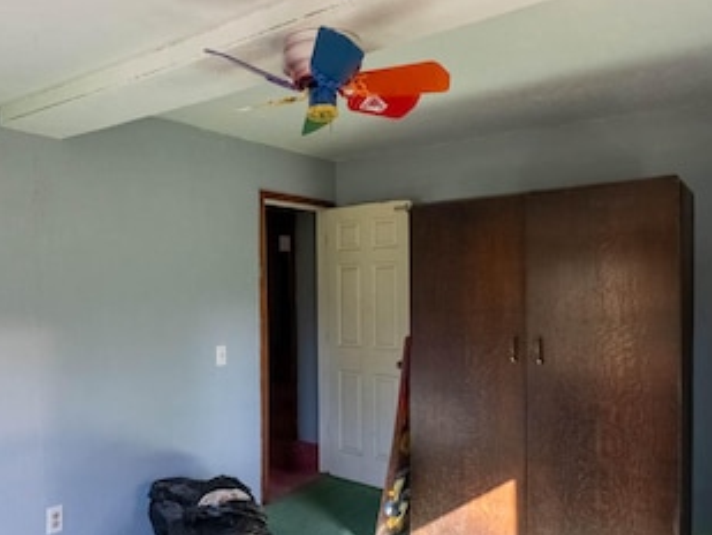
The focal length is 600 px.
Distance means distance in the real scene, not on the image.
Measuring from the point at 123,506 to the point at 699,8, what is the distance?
9.84 feet

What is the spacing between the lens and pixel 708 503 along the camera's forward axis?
3055 mm

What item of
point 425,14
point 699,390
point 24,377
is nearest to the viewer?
point 425,14

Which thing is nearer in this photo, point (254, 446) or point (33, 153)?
point (33, 153)

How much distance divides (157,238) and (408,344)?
53.9 inches

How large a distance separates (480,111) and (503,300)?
1.01 meters

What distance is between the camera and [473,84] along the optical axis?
2.65 meters

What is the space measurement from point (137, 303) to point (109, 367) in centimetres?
34

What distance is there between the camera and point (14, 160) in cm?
239

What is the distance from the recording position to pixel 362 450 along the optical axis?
13.0 feet

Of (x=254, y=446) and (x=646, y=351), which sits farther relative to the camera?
(x=254, y=446)

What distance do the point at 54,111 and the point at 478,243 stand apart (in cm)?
182

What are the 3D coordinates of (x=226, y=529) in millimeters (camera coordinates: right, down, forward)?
(-553, 1110, 2449)

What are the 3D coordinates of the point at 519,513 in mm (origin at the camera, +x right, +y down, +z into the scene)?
(714, 1095, 2654)

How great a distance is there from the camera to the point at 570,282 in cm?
258

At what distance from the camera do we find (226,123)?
318cm

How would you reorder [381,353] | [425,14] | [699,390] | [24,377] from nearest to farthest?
[425,14]
[24,377]
[699,390]
[381,353]

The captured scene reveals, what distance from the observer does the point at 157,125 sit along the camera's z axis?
9.91 feet

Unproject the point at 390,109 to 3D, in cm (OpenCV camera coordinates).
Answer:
(9, -44, 172)

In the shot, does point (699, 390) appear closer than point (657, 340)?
No

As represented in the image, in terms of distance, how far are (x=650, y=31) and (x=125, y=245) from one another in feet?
7.59

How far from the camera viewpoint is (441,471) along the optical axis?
2.86 m

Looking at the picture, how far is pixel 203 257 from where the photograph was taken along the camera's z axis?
10.6 ft
